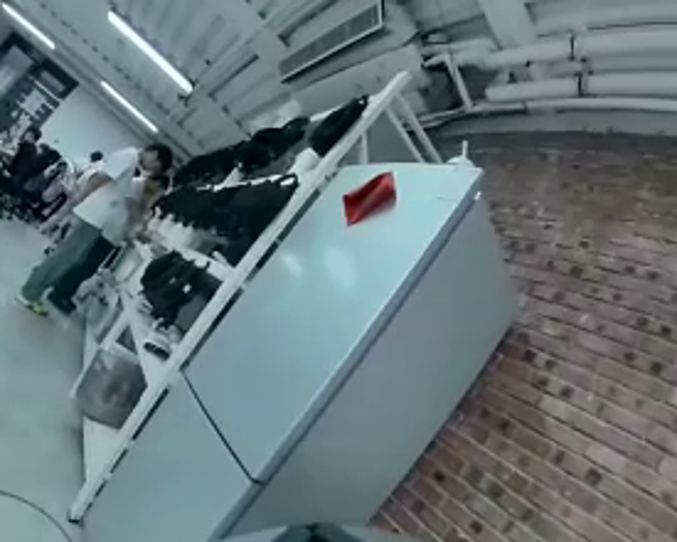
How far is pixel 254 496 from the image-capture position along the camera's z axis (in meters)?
0.67

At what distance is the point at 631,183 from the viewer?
1.28 m

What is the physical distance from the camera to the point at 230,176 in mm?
2071

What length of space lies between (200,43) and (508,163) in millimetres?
3269

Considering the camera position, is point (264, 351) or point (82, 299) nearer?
point (264, 351)

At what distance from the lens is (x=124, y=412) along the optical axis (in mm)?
1350

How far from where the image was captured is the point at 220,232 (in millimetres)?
1516

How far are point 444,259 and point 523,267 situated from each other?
682mm

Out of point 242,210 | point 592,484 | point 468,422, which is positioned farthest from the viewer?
point 242,210

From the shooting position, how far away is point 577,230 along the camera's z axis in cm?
131.0

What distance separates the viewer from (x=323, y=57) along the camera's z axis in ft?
8.01

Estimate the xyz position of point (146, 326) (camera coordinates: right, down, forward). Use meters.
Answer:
(-0.844, 0.224, 1.493)

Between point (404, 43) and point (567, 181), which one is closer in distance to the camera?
point (567, 181)

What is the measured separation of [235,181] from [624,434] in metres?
2.00

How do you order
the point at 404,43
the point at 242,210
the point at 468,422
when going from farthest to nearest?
1. the point at 404,43
2. the point at 242,210
3. the point at 468,422

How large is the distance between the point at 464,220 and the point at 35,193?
18.996ft

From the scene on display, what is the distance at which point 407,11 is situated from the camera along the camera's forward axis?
2127 millimetres

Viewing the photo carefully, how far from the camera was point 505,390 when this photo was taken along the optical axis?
108.8cm

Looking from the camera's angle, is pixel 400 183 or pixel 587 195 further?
pixel 587 195

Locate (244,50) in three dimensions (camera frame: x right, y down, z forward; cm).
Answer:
(-80.7, -204.9, 320.9)

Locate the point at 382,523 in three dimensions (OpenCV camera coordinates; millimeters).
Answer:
(157, 786, 999)

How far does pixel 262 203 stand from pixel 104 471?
104.1 centimetres

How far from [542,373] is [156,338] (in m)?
1.31
